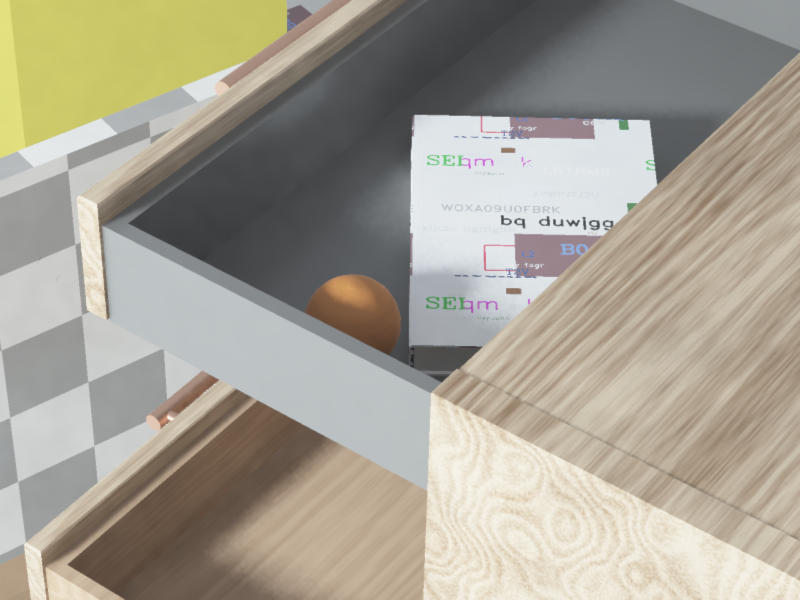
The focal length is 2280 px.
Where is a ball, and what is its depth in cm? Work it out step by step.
Location: (358, 310)
Edge pixels: (320, 287), (399, 326)
Size in pixels = √((399 - 320)² + (326 - 287)²) = 88 px
Real size ≈ 3.8 cm
Depth = focal length × real size / size in pixels = 2280 × 3.8 / 88 = 98.5 cm
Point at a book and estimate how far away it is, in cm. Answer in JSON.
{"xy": [507, 218], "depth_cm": 106.9}
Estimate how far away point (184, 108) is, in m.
1.453
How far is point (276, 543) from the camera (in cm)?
128.9
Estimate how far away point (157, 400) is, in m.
1.591
